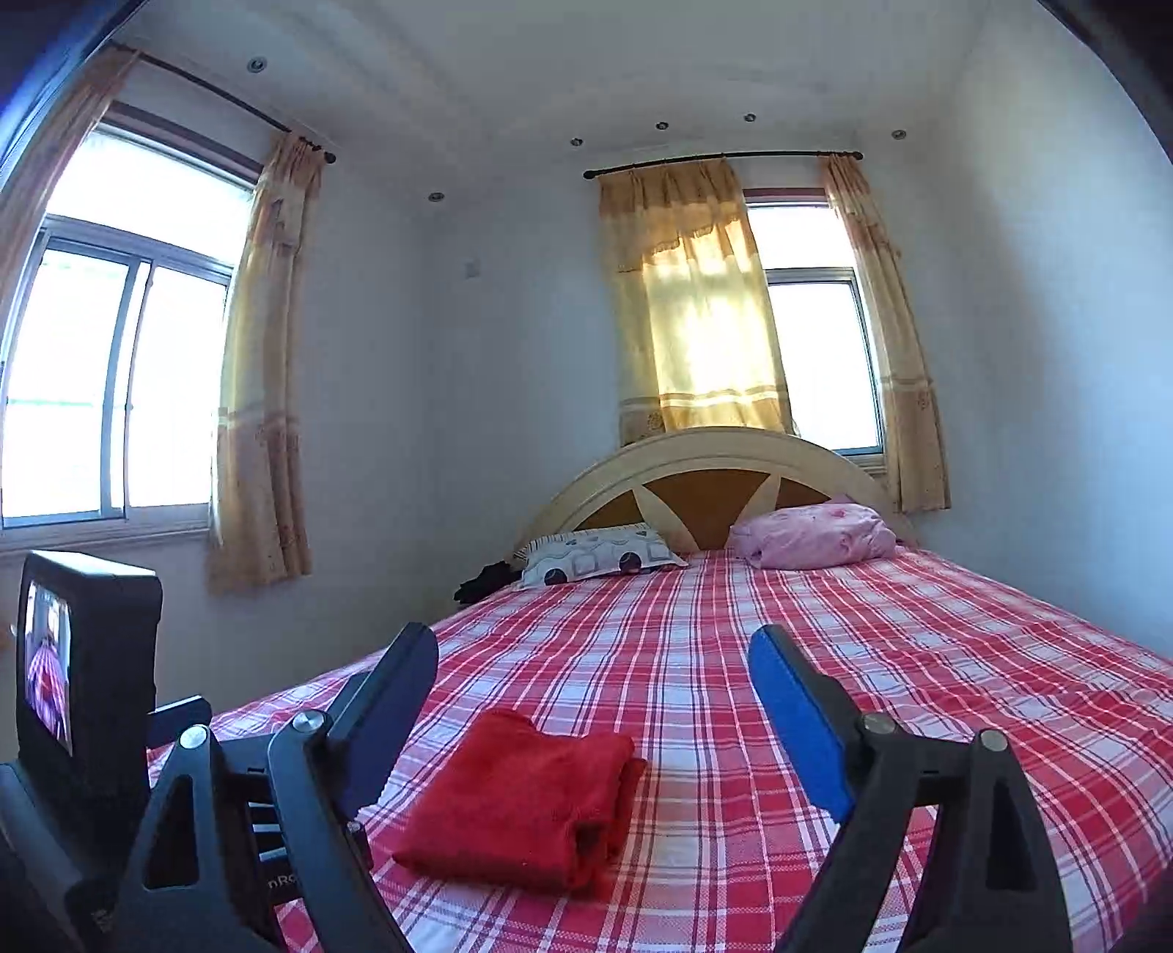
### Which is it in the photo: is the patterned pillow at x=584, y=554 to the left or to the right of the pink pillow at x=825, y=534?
left

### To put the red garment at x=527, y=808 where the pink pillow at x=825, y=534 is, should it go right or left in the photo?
right

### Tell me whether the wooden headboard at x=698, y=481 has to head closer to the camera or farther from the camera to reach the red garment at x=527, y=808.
closer

